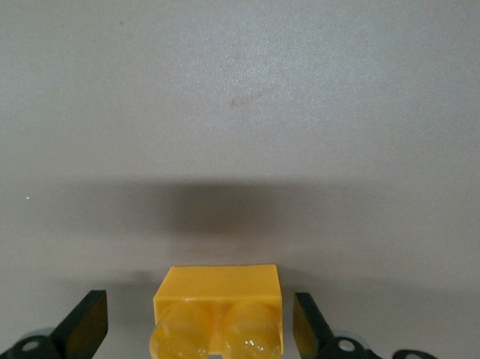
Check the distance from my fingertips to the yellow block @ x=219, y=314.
19 mm, roughly.
